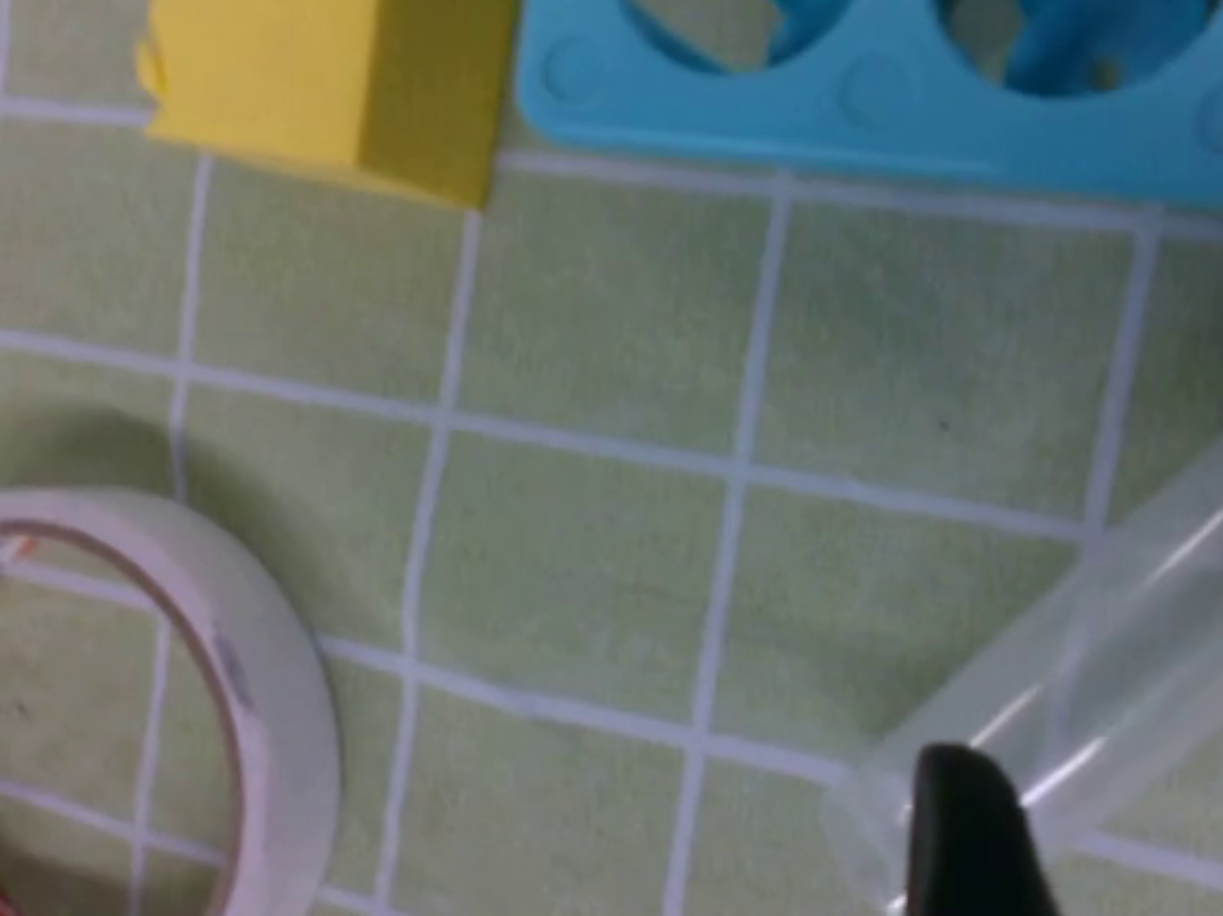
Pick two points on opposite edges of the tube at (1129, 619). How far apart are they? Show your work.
True size ≈ 2.6 cm
Endpoints: (1079, 563), (1222, 723)
Size in pixels = √((1222 − 1079)² + (723 − 563)²) = 215 px
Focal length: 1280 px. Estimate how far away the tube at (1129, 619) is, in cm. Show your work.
Depth = focal length × true size ÷ size in pixels = 1280 × 2.6 ÷ 215 = 15.5 cm
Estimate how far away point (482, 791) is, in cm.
20.3
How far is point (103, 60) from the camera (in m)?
0.220
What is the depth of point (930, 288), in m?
0.175
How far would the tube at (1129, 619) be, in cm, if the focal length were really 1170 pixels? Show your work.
Depth = focal length × true size ÷ size in pixels = 1170 × 2.6 ÷ 215 = 14.1 cm
